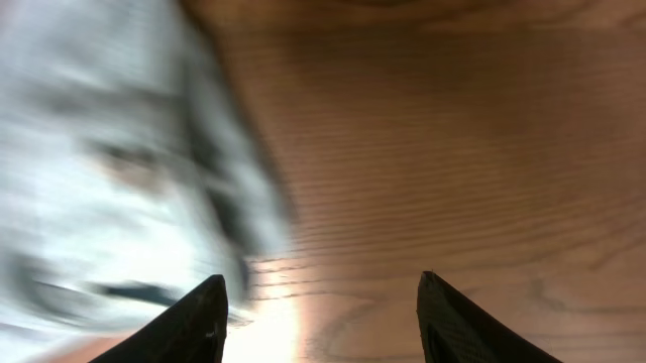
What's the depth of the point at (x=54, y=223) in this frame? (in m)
0.187 m

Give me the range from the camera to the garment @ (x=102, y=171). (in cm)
18.5 cm

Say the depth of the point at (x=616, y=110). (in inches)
9.0 in

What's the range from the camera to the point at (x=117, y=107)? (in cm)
18.0 cm

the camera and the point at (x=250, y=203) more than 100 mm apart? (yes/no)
yes

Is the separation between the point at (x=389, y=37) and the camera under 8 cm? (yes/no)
no

